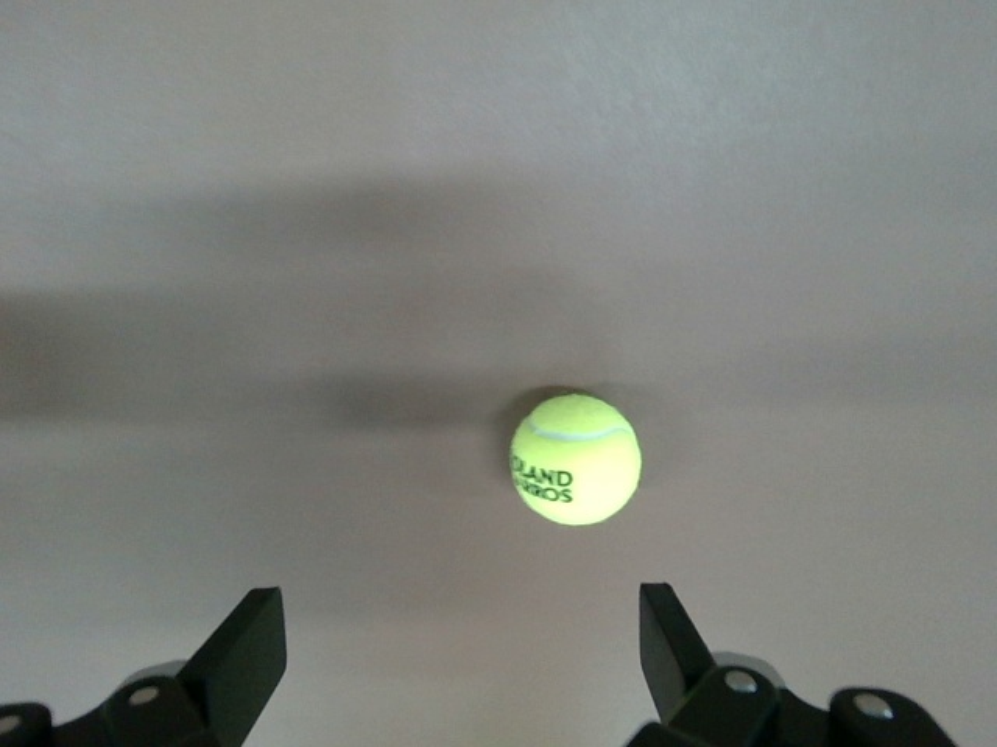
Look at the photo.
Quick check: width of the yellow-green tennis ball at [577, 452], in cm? 6.5 centimeters.
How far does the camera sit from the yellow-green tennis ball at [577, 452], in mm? 295 millimeters.
